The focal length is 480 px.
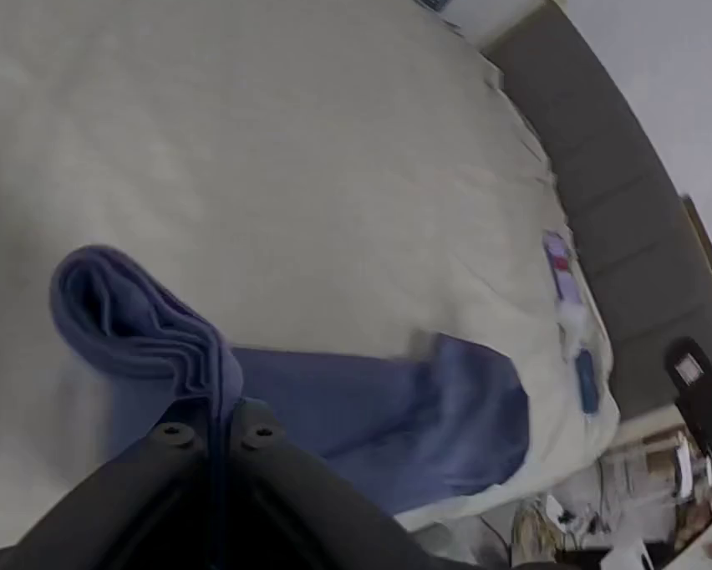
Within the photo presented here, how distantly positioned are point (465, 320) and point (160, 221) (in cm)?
42.3

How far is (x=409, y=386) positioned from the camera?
0.451 meters

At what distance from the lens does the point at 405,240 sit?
1.916 feet

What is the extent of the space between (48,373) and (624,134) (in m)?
1.197

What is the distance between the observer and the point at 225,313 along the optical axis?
0.354 metres

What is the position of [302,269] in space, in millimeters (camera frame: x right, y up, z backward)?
(-48, 14, -433)

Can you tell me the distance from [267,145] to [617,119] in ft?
3.162

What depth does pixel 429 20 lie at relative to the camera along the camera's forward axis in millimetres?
1118

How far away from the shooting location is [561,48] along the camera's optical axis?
45.72 inches

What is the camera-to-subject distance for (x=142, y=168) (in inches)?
13.10

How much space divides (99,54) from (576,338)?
884mm

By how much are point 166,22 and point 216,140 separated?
0.491 ft

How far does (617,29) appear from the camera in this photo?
57.51 inches

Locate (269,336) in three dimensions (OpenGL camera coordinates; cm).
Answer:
(-6.8, -4.2, -37.9)

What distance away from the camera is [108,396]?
265mm

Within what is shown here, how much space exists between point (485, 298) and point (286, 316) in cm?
38.4

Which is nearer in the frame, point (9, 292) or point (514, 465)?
point (9, 292)

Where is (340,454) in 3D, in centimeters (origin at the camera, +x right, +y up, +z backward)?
(-0.7, -13.5, -37.0)

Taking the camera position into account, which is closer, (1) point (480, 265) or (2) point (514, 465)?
(2) point (514, 465)

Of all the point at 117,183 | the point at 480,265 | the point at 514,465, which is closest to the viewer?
the point at 117,183

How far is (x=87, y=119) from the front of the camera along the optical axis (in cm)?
30.5

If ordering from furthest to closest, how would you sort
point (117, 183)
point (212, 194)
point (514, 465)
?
point (514, 465) → point (212, 194) → point (117, 183)

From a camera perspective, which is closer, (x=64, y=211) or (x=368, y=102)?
(x=64, y=211)
